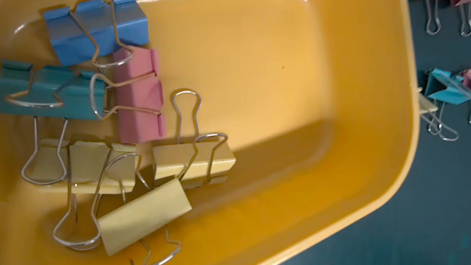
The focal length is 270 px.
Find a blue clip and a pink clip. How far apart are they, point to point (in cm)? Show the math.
Blue clip: at (71, 26), depth ≈ 14.4 cm
Pink clip: at (141, 126), depth ≈ 15.5 cm
Gap across the image ≈ 6.0 cm
Depth gap = 15.5 − 14.4 = 1.1 cm
Distance = √(gap across the image² + depth gap²) = √(6.0² + 1.1²) = 6.1 cm
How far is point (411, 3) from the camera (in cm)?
25.8
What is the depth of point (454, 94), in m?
0.27
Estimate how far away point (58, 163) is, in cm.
14.4
